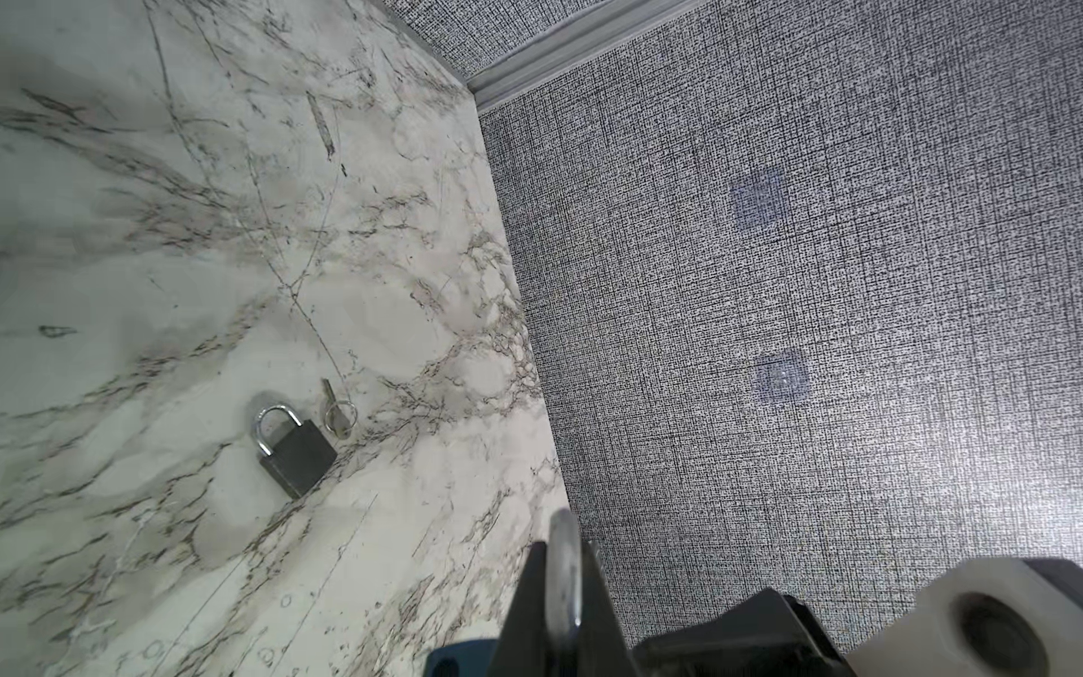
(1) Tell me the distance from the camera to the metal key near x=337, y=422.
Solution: 0.250 meters
